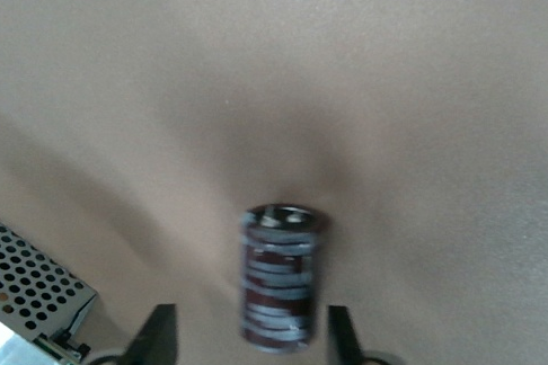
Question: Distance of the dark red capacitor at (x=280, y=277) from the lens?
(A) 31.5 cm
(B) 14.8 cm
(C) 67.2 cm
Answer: (B) 14.8 cm

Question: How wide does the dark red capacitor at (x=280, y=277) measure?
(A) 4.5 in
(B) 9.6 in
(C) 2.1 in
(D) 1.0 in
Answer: (D) 1.0 in

